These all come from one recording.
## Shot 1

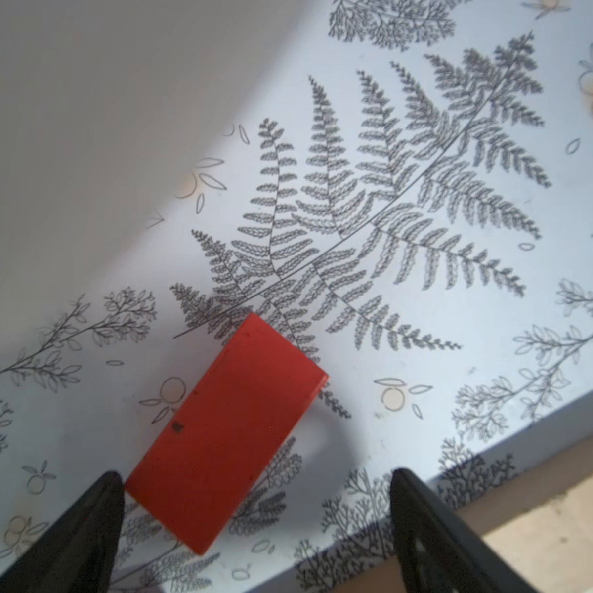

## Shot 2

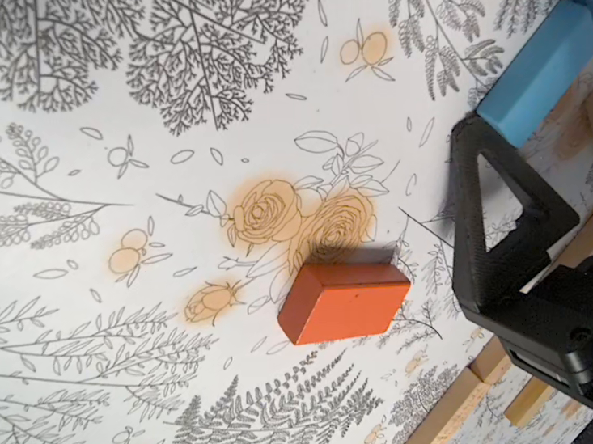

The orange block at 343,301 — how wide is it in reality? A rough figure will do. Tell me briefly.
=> Best guess: 33 mm.
